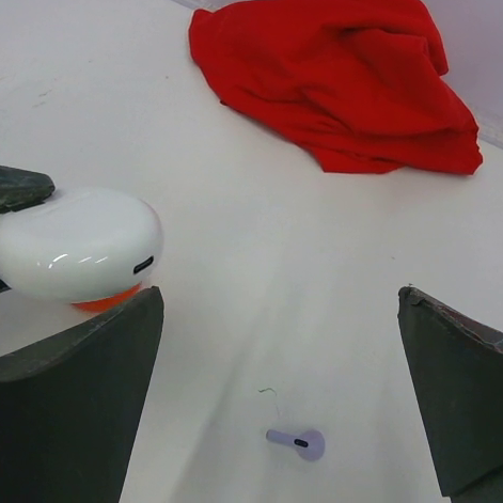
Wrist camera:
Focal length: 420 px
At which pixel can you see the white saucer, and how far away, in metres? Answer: no white saucer in this image
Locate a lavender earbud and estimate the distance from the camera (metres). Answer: (299, 442), 0.224 metres
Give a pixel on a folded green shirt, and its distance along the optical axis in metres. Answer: not in the image
